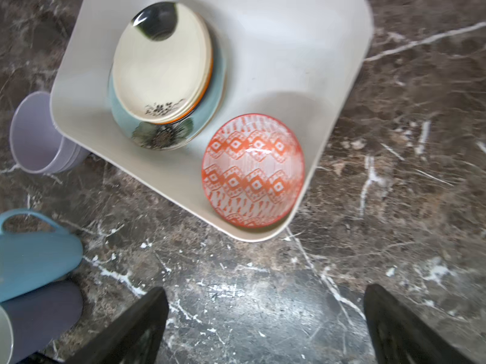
the teal plate at (x=121, y=119) relative offset (hand frame): left by 8.6 in, up by 1.0 in, forward by 10.2 in
